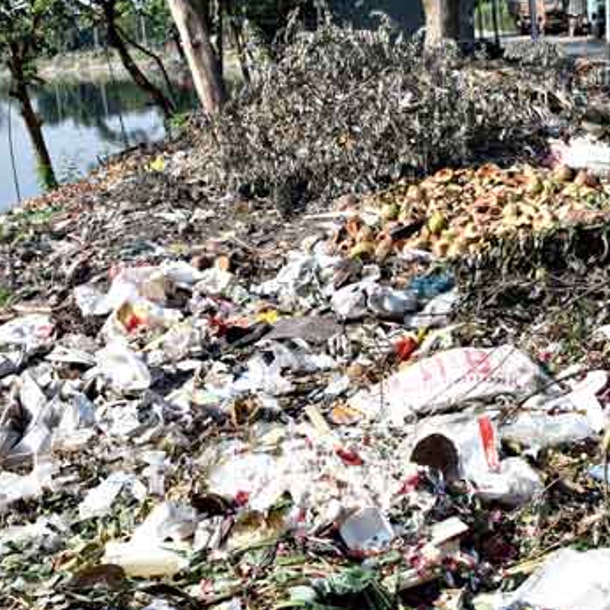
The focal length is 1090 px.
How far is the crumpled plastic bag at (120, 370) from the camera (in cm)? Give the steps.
Endpoints: (96, 367), (148, 367)
Physical span ≈ 20.7 cm
Apparent span = 148 − 96 = 52 px
Distance from the camera = focal length × physical span / apparent span = 1090 × 20.7 / 52 = 433.9 cm
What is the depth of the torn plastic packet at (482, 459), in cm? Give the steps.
Endpoints: (418, 425), (544, 489)
Physical span ≈ 39.6 cm
Apparent span = √((544 − 418)² + (489 − 425)²) = 141 px
Distance from the camera = focal length × physical span / apparent span = 1090 × 39.6 / 141 = 306.1 cm
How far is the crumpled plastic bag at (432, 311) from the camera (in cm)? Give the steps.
Endpoints: (412, 328), (457, 290)
Physical span ≈ 24.8 cm
Apparent span = √((457 − 412)² + (328 − 290)²) = 59 px
Distance from the camera = focal length × physical span / apparent span = 1090 × 24.8 / 59 = 458.2 cm
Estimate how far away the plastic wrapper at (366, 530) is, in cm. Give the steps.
Endpoints: (338, 530), (394, 531)
Physical span ≈ 14.6 cm
Apparent span = √((394 − 338)² + (531 − 530)²) = 56 px
Distance from the camera = focal length × physical span / apparent span = 1090 × 14.6 / 56 = 284.2 cm
